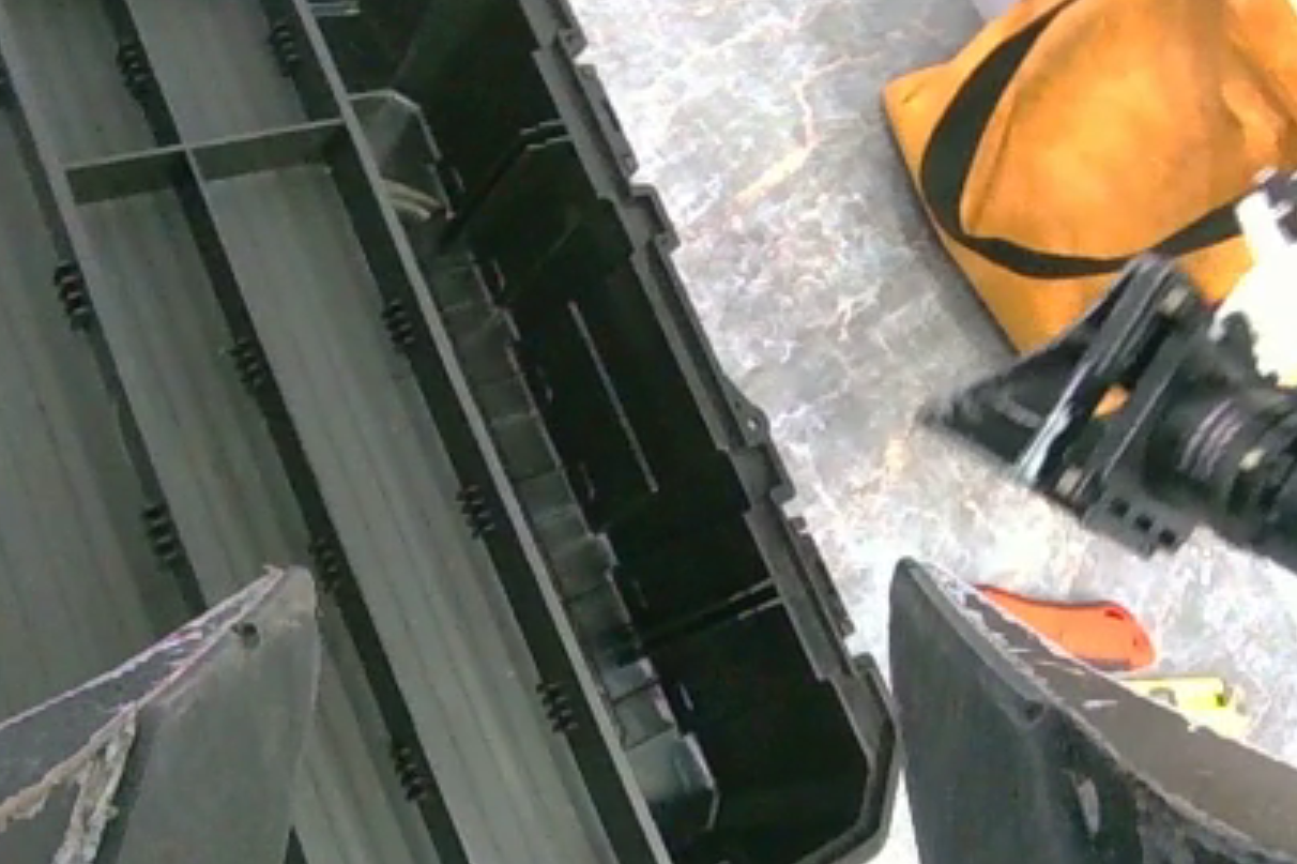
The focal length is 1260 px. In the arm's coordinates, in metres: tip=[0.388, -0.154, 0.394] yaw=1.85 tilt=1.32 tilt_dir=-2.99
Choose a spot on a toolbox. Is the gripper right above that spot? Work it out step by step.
Toolbox: at (52, 281)
Where the gripper would land: (248, 809)
Error right in the picture: about -0.069 m
Error up in the picture: about 0.131 m
Picture right, in the arm's axes = (cos(yaw), sin(yaw)) = (cos(1.85), sin(1.85)) = (-0.276, 0.961)
Picture up, in the arm's axes = (-sin(yaw), cos(yaw)) = (-0.961, -0.276)
Move = error right * picture right + error up * picture up = -0.069 * (-0.276, 0.961) + 0.131 * (-0.961, -0.276) = (-0.107, -0.102) m
Target = tip + move = (0.388, -0.154) + (-0.107, -0.102) = (0.281, -0.256) m
Length of the move = sqrt((-0.107)^2 + (-0.102)^2) = 0.148 m
Lined up (within 0.02 m)? 0.148 >= 0.02, so no
